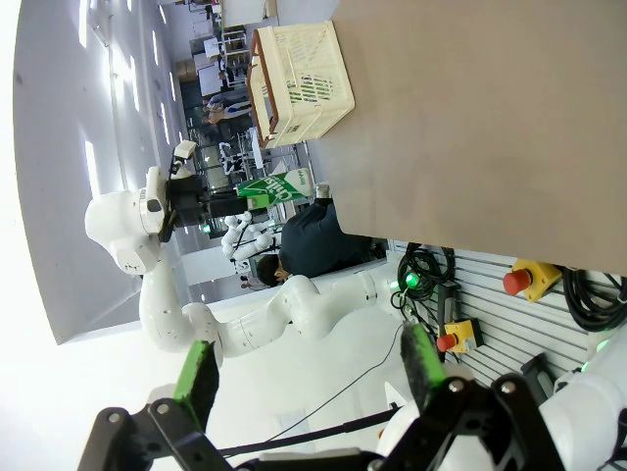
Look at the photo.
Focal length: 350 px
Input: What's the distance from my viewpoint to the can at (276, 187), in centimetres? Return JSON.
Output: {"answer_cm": 61.2}
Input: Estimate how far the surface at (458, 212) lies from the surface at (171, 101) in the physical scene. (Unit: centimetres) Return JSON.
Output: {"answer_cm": 646.0}
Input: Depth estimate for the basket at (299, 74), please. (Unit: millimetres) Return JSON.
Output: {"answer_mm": 781}
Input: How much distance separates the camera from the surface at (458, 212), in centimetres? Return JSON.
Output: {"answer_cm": 54.9}
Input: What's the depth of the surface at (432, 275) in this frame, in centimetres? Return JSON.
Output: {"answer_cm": 91.5}
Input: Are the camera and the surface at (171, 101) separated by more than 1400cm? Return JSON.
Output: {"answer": false}
